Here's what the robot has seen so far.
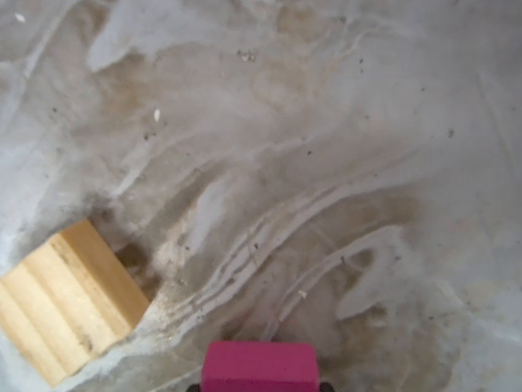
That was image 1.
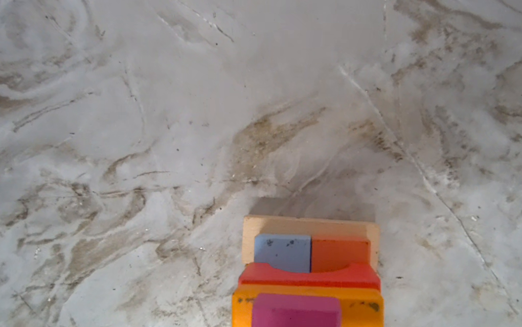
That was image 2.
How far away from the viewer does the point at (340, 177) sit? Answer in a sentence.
The point at (340, 177) appears at a camera distance of 7.7 inches.

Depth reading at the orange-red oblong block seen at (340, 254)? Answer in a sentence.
Relative to the camera, the orange-red oblong block seen at (340, 254) sits at a depth of 6.5 inches.

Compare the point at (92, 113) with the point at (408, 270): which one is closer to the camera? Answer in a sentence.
Comparing how far the point at (92, 113) and the point at (408, 270) are from the camera, the nearer is the point at (408, 270).

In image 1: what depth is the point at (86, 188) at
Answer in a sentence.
The range from the camera to the point at (86, 188) is 3.7 inches.

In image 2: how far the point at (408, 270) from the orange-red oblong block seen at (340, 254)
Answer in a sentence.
As the crow flies, the point at (408, 270) to the orange-red oblong block seen at (340, 254) is 2.1 inches.

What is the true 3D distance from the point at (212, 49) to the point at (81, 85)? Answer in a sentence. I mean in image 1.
The distance from the point at (212, 49) to the point at (81, 85) is 1.4 inches.

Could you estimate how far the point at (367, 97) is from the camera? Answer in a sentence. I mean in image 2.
Along the camera's viewing axis, the point at (367, 97) is 7.8 inches out.

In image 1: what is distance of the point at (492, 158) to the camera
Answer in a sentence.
The distance from the camera to the point at (492, 158) is 3.6 inches.

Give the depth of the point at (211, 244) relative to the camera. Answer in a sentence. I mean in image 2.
Seen from the camera, the point at (211, 244) lies at a depth of 8.1 inches.

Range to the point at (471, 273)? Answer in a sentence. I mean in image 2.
In camera coordinates, the point at (471, 273) has a depth of 7.1 inches.

